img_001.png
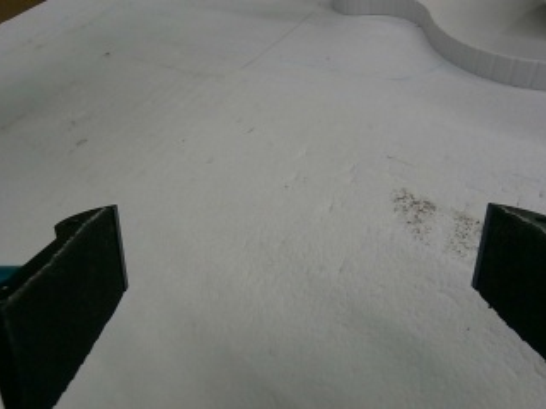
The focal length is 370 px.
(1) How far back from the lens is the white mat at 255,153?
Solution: ~21.1 cm
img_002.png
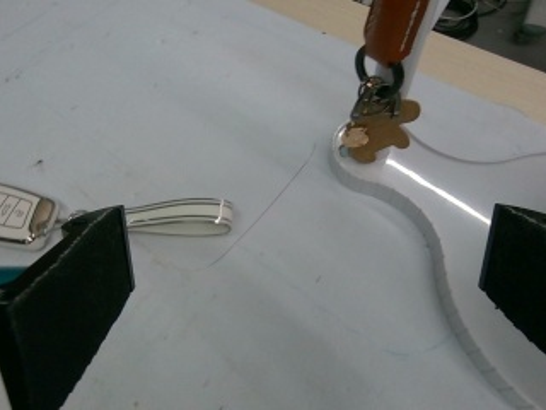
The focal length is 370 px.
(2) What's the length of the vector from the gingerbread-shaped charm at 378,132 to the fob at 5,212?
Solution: ~24.0 cm
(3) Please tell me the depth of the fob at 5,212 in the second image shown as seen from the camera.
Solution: ~23.6 cm
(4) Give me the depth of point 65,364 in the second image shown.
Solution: ~6.6 cm
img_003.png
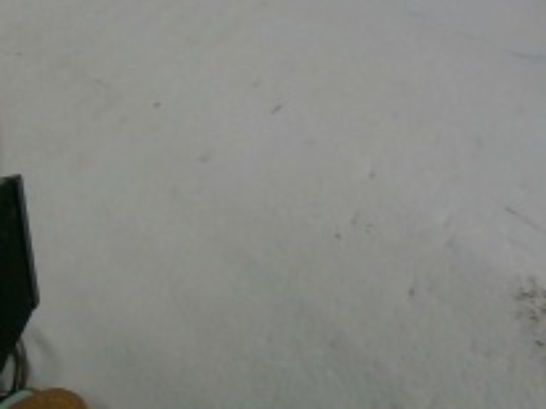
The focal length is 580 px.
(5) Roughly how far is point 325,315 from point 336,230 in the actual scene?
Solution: ~2.8 cm
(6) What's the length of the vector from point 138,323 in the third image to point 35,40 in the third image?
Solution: ~13.6 cm
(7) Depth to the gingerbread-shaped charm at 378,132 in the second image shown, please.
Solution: ~21.5 cm
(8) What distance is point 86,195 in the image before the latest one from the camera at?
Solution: ~25.9 cm
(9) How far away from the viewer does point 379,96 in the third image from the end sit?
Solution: ~22.5 cm
